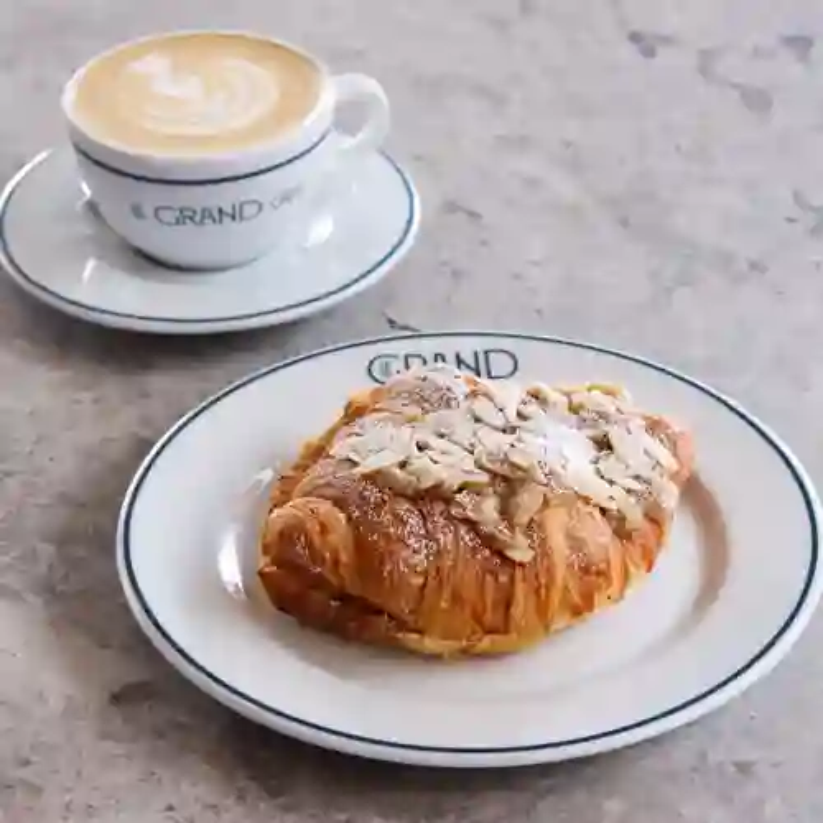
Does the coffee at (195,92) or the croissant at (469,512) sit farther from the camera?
the coffee

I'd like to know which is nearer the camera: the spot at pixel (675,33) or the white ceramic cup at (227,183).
the white ceramic cup at (227,183)

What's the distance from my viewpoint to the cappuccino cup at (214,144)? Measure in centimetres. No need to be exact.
85 cm

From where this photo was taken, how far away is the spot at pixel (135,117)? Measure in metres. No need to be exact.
0.86 m

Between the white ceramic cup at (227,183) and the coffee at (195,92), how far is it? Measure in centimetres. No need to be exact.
5 cm

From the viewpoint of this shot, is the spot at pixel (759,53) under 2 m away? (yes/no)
yes

